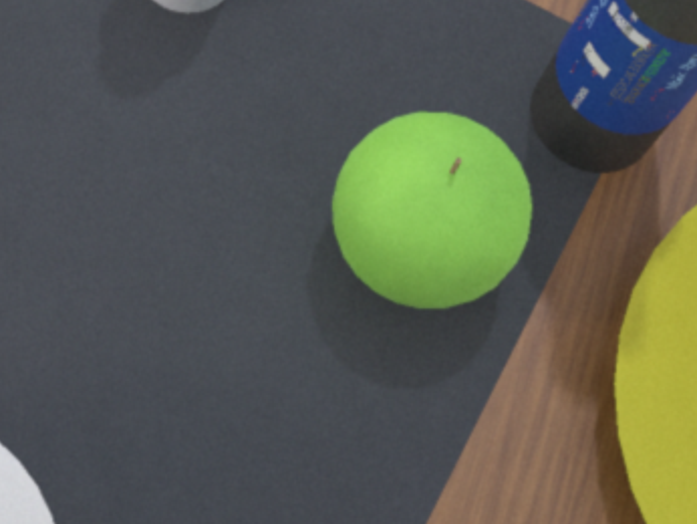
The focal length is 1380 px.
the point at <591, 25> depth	57 centimeters.
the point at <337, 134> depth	63 centimeters.
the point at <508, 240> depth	55 centimeters.
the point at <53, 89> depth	61 centimeters.
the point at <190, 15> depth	64 centimeters.
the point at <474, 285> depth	56 centimeters.
